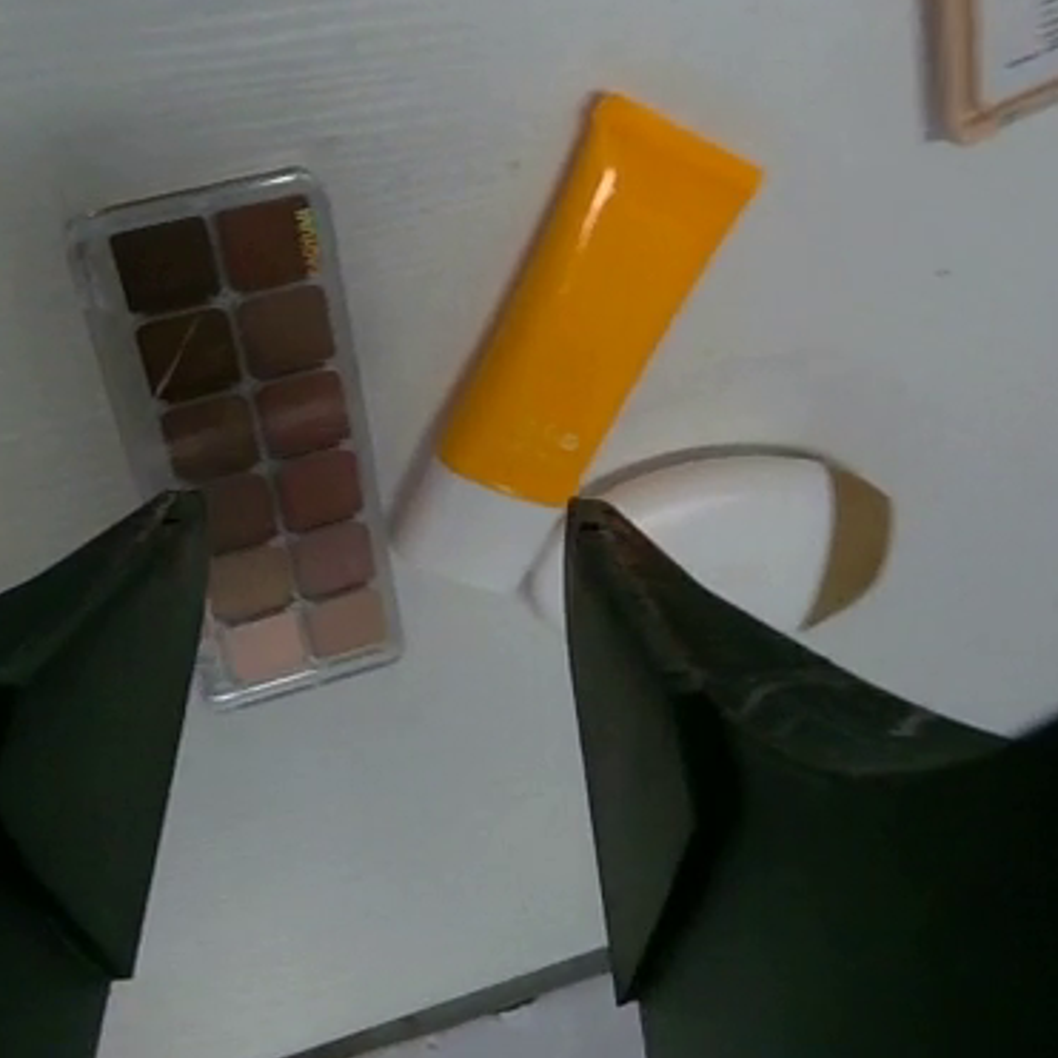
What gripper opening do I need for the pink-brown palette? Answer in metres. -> About 0.052 meters
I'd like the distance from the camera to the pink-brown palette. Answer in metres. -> About 0.247 meters
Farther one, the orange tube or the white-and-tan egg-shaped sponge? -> The white-and-tan egg-shaped sponge
